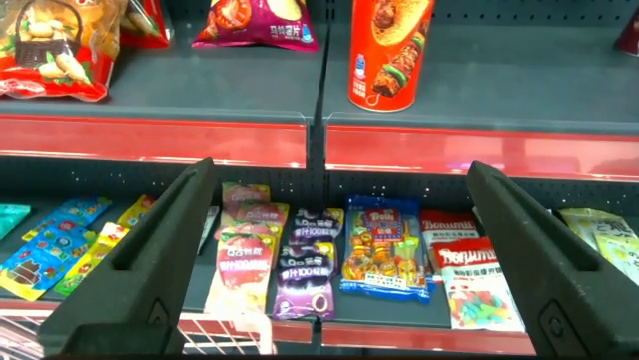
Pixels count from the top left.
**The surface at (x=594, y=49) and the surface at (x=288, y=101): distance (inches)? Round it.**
Looks like 17 in.

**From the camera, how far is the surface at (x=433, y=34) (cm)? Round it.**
About 48 cm.

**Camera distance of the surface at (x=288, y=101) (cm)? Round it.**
Depth: 32 cm.

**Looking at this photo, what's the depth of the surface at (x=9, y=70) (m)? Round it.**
Looks like 0.32 m.

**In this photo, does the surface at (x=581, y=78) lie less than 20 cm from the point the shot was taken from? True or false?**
false

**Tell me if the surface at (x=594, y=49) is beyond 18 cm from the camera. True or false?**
true

